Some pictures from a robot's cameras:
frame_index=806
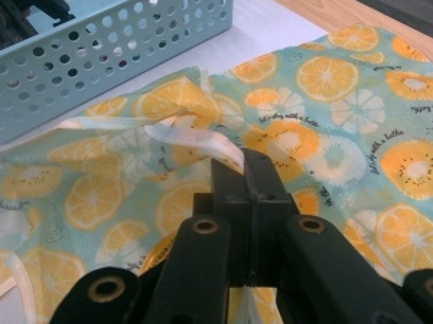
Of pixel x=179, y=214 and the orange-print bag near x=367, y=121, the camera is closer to pixel x=179, y=214.
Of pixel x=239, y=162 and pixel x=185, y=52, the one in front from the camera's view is pixel x=239, y=162.
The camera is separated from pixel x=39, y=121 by 281 millimetres.
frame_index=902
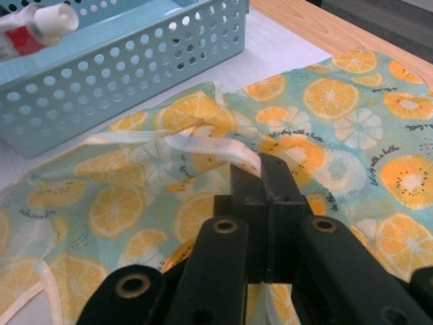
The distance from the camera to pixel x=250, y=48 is 359 millimetres.
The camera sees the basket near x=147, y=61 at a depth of 286 millimetres.
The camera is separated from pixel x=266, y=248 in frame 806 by 81 millimetres.
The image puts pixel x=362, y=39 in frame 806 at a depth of 313 millimetres.
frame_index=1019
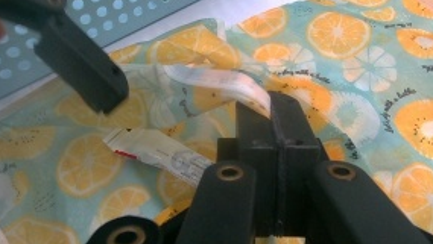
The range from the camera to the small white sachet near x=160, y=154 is 215 millimetres.
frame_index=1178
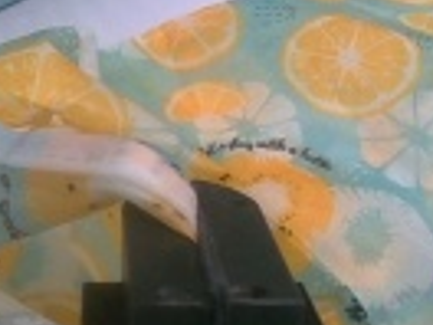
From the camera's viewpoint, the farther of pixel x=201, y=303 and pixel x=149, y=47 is pixel x=149, y=47.
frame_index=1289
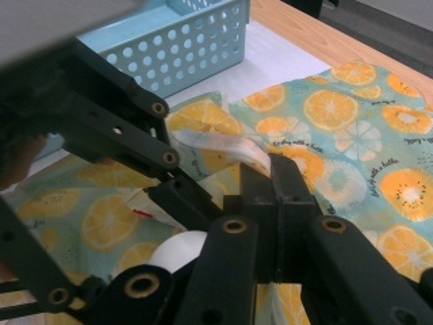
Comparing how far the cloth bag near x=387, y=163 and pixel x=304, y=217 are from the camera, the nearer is pixel x=304, y=217.
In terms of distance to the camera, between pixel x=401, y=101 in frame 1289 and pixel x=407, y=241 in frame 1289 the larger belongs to pixel x=401, y=101 in frame 1289.
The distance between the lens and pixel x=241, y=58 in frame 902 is 348 millimetres.
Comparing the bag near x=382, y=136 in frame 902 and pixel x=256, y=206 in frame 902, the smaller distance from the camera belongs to pixel x=256, y=206 in frame 902.
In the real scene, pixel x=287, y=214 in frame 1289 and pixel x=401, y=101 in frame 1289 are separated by 277 millimetres, point to point.
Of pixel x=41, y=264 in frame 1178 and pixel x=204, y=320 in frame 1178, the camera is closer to pixel x=204, y=320 in frame 1178.
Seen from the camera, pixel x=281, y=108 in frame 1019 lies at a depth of 107 millimetres.
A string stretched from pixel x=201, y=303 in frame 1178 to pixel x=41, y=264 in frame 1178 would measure 154 millimetres.
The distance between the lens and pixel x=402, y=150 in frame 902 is 245 millimetres.
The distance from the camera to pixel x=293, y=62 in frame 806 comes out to 296 millimetres.
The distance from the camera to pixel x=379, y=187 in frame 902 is 233 millimetres.
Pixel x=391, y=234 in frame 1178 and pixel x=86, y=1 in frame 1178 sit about 172 millimetres from each other.
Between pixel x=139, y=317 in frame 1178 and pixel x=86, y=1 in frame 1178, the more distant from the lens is pixel x=86, y=1 in frame 1178.
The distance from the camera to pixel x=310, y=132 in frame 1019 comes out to 88 millimetres.
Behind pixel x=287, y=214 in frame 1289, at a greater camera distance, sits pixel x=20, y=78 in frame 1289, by 21 millimetres.
